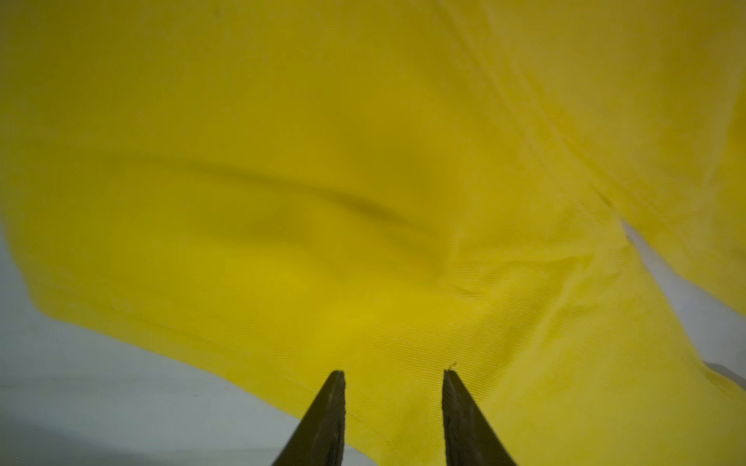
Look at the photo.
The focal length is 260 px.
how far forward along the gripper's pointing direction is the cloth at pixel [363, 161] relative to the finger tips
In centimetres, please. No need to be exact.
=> 6
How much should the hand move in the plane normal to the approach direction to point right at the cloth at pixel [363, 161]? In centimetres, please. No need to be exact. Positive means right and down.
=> -1, -6
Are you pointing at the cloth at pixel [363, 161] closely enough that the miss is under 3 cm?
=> no
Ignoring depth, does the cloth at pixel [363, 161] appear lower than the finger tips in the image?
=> no
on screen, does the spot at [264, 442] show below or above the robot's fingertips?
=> below
